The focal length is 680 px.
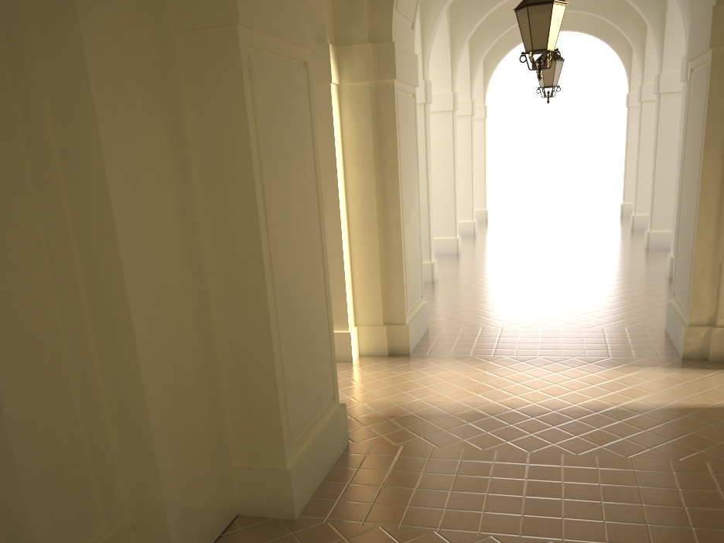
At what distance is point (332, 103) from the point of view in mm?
8773

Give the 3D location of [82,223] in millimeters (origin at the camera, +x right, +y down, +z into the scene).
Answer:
(-1636, -271, 4057)

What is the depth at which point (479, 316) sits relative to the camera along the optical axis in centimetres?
1132

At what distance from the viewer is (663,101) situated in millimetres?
16315

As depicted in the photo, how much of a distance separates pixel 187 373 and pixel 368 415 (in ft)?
9.91

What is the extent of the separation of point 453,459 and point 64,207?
387cm

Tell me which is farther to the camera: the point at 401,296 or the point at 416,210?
the point at 416,210

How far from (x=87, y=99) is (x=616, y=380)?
639 cm

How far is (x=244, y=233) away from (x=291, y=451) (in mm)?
1756

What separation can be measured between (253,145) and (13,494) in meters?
2.67

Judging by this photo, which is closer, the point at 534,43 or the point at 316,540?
the point at 316,540

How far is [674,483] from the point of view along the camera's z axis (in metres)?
5.34

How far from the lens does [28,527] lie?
3634mm

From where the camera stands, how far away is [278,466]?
5167mm

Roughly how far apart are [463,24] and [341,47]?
932 centimetres

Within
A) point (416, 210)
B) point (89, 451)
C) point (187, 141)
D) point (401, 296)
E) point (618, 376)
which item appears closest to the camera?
point (89, 451)

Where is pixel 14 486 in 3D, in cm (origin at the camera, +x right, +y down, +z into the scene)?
(-191, 118, 360)

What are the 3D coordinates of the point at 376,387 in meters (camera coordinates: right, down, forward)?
(0.17, 1.41, 8.14)

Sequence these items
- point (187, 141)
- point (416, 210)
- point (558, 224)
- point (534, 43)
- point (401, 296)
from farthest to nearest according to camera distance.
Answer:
point (558, 224) > point (416, 210) > point (401, 296) > point (534, 43) > point (187, 141)

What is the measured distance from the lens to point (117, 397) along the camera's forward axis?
13.9 feet

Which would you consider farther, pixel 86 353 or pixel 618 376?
pixel 618 376

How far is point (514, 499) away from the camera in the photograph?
17.3 feet

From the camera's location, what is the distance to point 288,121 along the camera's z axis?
213 inches
